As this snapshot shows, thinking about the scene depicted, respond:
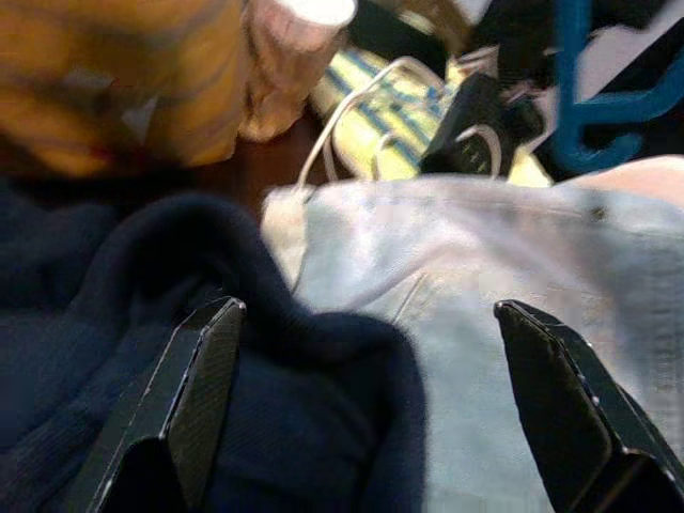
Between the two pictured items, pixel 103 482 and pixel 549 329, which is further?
pixel 549 329

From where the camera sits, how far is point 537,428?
0.089m

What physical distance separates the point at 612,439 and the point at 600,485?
1.0 centimetres

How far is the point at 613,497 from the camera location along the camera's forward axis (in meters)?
0.069

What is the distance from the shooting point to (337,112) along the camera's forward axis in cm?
35.5

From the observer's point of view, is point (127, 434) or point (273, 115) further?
point (273, 115)

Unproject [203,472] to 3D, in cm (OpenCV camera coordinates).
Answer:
(-2.6, 3.9, 7.7)

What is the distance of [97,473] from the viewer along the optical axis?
0.060m

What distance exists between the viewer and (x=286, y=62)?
0.929 ft

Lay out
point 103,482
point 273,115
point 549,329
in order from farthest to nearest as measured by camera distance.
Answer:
1. point 273,115
2. point 549,329
3. point 103,482

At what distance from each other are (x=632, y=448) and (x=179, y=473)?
69mm

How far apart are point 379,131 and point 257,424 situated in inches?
11.79

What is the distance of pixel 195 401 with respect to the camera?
76 mm

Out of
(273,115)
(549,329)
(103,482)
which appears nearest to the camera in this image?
(103,482)

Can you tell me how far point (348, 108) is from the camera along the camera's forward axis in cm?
36.3

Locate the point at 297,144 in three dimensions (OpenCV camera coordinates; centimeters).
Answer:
(-3.8, -8.4, 32.9)

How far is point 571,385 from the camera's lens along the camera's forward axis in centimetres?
7.6

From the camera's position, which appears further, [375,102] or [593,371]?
[375,102]

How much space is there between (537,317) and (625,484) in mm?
36

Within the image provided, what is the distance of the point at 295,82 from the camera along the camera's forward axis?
299 mm

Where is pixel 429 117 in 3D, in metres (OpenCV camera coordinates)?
(0.073, -0.125, 0.392)

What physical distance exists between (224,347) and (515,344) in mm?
66

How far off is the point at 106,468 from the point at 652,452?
0.078 m
